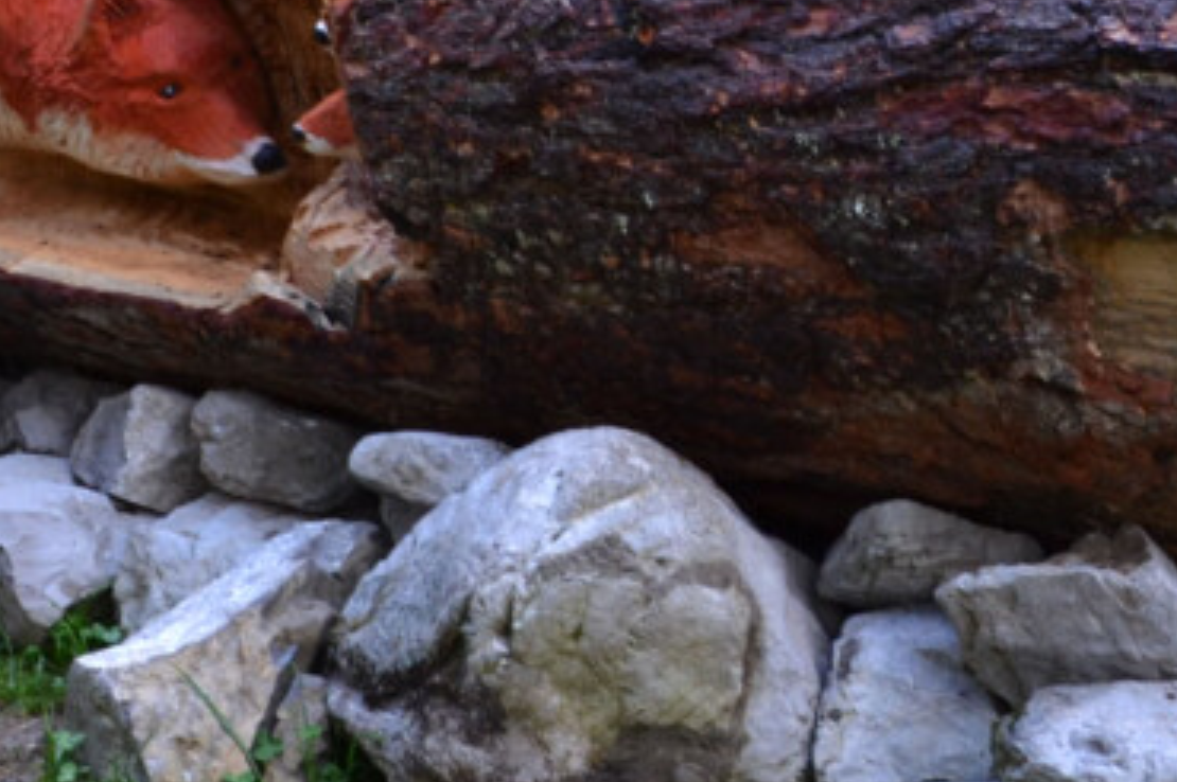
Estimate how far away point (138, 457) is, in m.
4.29
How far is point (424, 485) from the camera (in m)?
3.81
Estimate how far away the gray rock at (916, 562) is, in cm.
351.0
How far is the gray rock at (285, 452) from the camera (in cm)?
417.2
